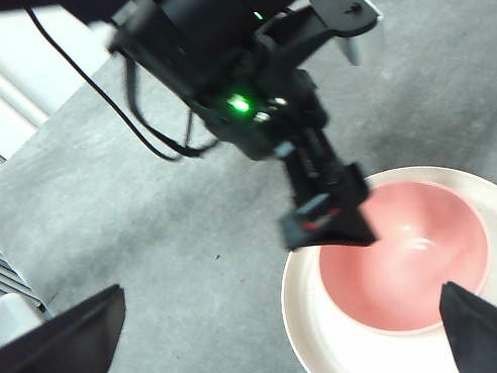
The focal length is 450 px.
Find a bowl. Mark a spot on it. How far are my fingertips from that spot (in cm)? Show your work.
Where the fingertips would meet: pixel (286, 298), depth ≈ 12.3 cm
Bowl: pixel (432, 243), depth ≈ 36.4 cm
Ahead = object depth - fingertip depth = 36.4 - 12.3 = 24.1 cm
Right of the fingertips ≈ 11.9 cm
Down from the fingertips ≈ 1.4 cm
Total distance = sqrt(ahead^2 + right^2 + down^2) = sqrt(24.1^2 + 11.9^2 + 1.4^2) = 26.9 cm
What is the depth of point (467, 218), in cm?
32.6
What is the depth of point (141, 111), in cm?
67.2
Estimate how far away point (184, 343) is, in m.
0.417
